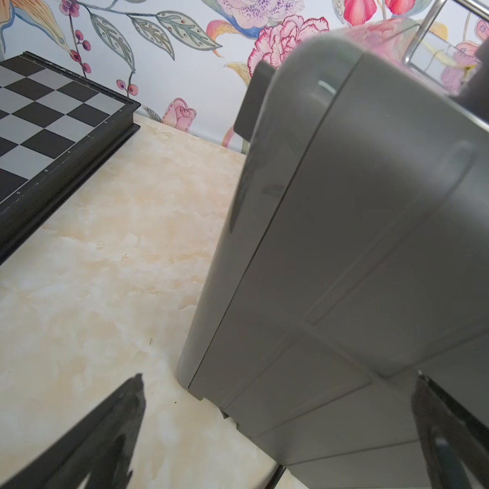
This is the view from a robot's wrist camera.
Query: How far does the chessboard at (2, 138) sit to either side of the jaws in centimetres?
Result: Probably 28.6 cm to the left.
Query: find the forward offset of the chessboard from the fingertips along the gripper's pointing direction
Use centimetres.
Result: Estimated 23.3 cm.
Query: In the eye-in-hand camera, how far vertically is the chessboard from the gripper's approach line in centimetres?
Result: That's 4.7 cm up, gripper frame.
